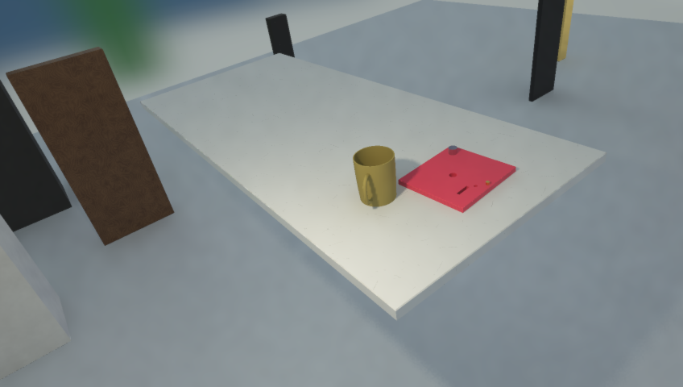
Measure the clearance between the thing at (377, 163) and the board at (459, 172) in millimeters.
23
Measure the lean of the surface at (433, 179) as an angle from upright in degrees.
90
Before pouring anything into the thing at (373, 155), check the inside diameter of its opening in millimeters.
94
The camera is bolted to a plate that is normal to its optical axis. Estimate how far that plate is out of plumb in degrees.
34
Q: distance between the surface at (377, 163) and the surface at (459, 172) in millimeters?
210
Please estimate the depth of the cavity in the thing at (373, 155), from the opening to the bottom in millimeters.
111
